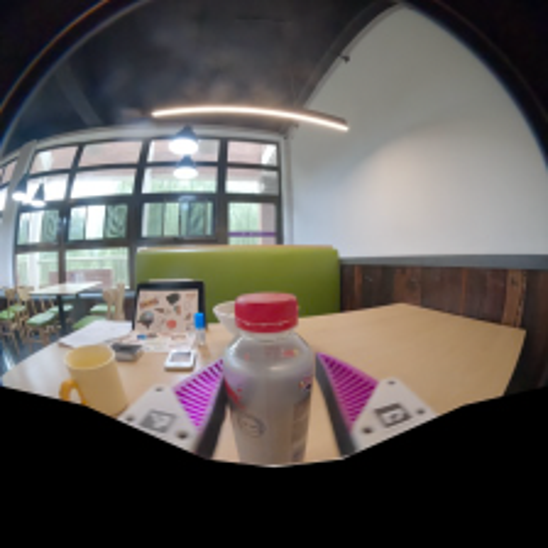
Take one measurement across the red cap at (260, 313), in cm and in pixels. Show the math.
Actual size ~ 3.6 cm
Opposite edges: (236, 313), (297, 313)
Size in the image = 297 - 236 = 61 px
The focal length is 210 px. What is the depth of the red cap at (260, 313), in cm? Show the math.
Distance = focal length * actual size / size in the image = 210 * 3.6 / 61 = 12.4 cm
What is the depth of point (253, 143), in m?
2.952
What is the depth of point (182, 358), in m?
0.399
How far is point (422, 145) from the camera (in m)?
0.740
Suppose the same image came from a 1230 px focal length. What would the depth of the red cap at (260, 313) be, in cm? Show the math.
Distance = focal length * actual size / size in the image = 1230 * 3.6 / 61 = 72.6 cm
